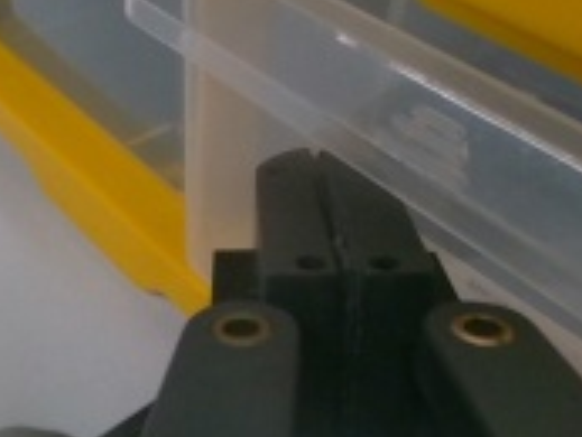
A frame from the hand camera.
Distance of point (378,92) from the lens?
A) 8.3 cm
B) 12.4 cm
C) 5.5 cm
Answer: A) 8.3 cm
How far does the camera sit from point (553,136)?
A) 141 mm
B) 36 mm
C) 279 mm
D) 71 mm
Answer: D) 71 mm
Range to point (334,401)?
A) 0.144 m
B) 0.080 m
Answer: B) 0.080 m
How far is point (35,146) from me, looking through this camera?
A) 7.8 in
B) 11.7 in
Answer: A) 7.8 in
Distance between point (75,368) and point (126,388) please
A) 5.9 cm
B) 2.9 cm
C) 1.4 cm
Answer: C) 1.4 cm
